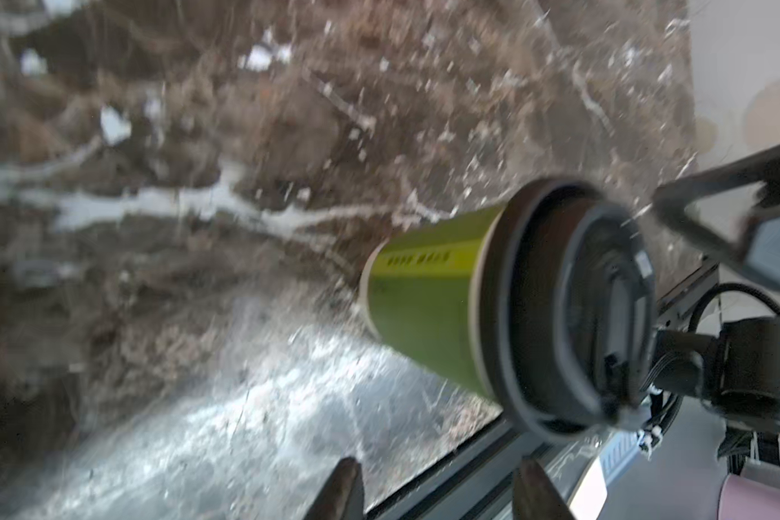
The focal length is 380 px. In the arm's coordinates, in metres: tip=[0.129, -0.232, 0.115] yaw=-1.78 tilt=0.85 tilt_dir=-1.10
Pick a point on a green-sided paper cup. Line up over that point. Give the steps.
Green-sided paper cup: at (509, 294)
Where the gripper would land: (283, 385)
Offset right in the image ≈ 0.028 m
Offset up in the image ≈ 0.042 m
Image right, in the arm's axes = (cos(yaw), sin(yaw)) = (cos(-1.78), sin(-1.78)) = (-0.208, -0.978)
Image up, in the arm's axes = (-sin(yaw), cos(yaw)) = (0.978, -0.208)
Move = offset right · image right + offset up · image up = 0.028 · (-0.208, -0.978) + 0.042 · (0.978, -0.208) = (0.035, -0.036) m
Target = tip + move = (0.129, -0.232) + (0.035, -0.036) = (0.164, -0.268) m
Length of the move = √(0.035² + (-0.036)²) = 0.050 m
Lined up already (within 0.02 m)? 0.050 ≥ 0.02, so no
